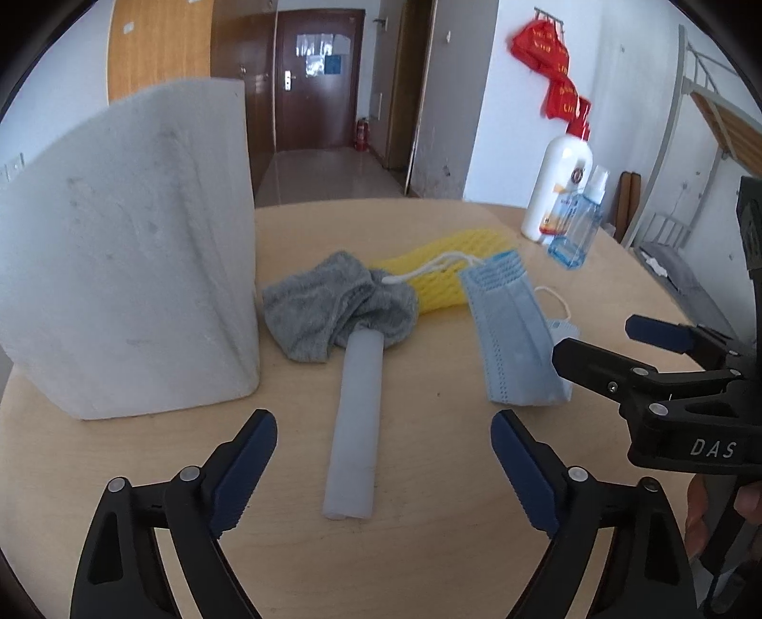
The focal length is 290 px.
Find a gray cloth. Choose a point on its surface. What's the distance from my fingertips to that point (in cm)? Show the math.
Where the fingertips would meet: pixel (382, 407), depth ≈ 13.1 cm
Gray cloth: pixel (315, 308), depth ≈ 18.1 cm
Ahead = object depth − fingertip depth = 18.1 − 13.1 = 5.0 cm
Right of the fingertips ≈ -4.2 cm
Down from the fingertips ≈ -4.9 cm
Distance = √(ahead² + right² + down²) = √(5.0² + (-4.2)² + (-4.9)²) = 8.2 cm
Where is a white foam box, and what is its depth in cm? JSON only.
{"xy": [141, 327], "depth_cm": 9.2}
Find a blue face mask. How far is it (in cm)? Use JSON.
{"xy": [517, 340], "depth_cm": 13.7}
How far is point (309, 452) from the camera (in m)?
0.139
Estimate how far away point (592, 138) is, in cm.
117.0
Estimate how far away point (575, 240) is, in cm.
27.4
